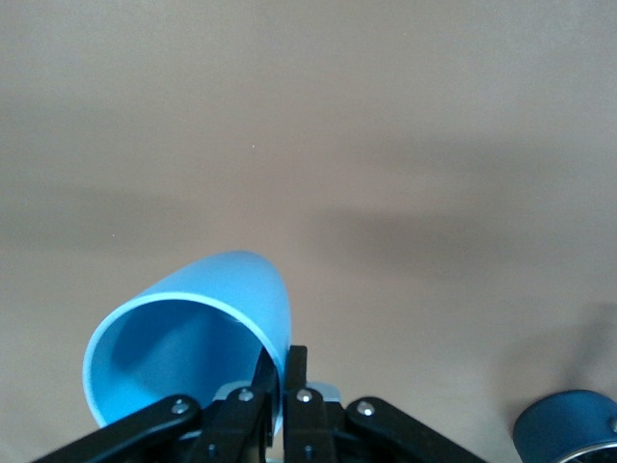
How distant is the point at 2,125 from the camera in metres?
0.388

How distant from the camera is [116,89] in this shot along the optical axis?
1.215ft

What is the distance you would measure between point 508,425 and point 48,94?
2.404ft

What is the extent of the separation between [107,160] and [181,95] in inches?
4.43

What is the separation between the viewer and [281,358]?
0.144 meters

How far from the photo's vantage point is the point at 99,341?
14.1 centimetres

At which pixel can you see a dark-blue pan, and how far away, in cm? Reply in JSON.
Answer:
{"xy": [564, 424], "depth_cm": 48.4}

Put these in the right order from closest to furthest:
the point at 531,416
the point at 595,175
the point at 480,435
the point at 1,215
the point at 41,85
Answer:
the point at 41,85
the point at 595,175
the point at 1,215
the point at 531,416
the point at 480,435

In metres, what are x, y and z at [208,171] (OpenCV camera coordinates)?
(-0.111, -0.067, 0.403)

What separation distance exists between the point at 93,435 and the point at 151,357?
92 millimetres

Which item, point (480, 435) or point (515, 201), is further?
point (480, 435)

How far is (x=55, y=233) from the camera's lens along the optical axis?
439 millimetres

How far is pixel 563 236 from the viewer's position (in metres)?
0.427

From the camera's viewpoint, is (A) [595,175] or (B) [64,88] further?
(A) [595,175]

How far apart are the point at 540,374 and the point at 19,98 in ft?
2.339

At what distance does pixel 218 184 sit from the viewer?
1.343ft

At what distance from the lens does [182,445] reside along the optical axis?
0.105 meters

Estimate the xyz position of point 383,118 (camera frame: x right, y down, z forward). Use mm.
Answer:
(73, -116, 377)
